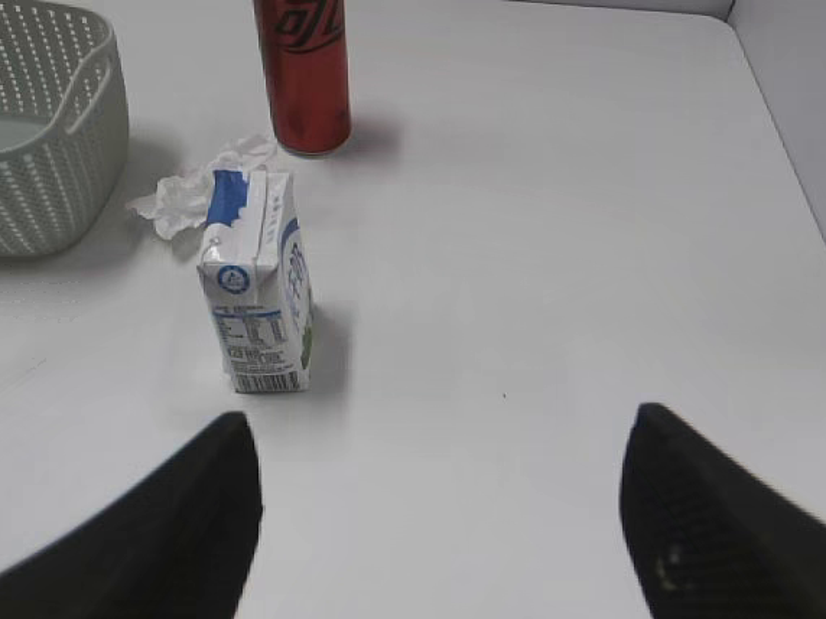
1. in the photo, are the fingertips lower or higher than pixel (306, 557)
Higher.
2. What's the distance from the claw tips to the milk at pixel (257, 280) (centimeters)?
20.8cm.
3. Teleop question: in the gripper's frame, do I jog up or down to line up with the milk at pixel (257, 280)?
Down.
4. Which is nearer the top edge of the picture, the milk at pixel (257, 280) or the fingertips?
The milk at pixel (257, 280).
